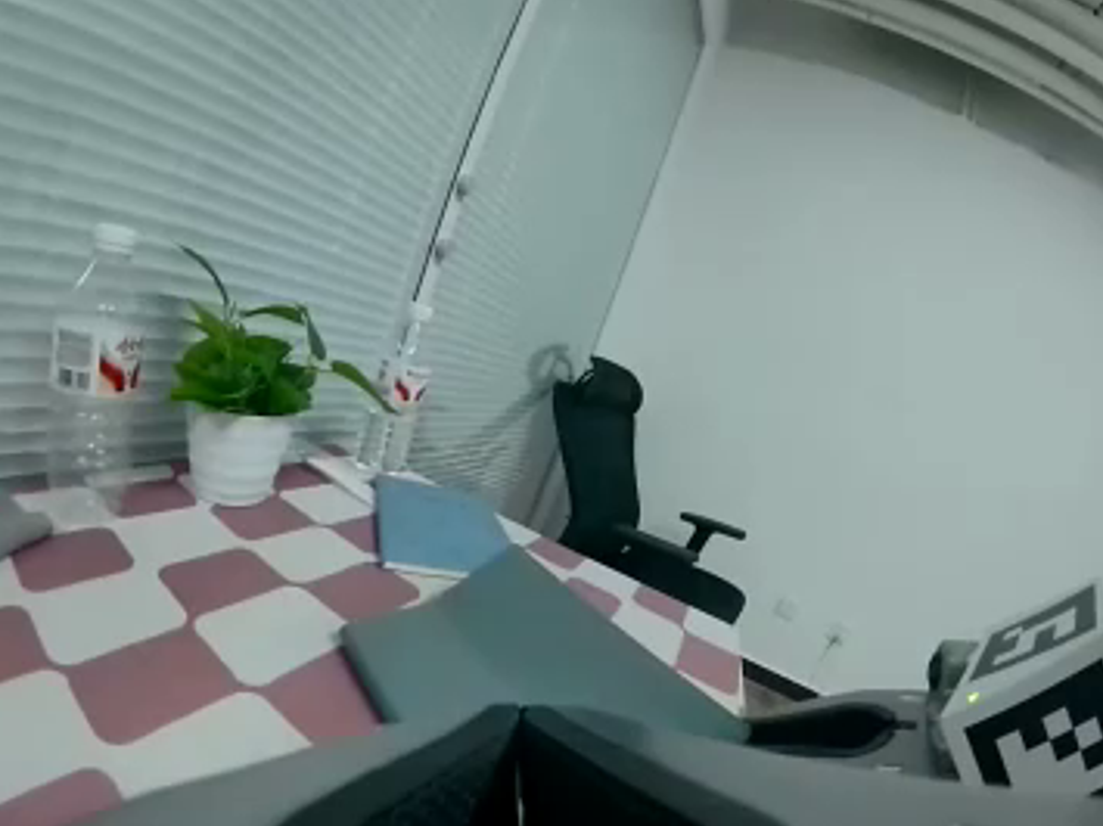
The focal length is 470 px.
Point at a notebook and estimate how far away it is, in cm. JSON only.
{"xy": [433, 529], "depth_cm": 50.4}
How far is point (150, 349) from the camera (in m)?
0.39
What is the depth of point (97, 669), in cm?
19.9
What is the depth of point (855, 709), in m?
0.20
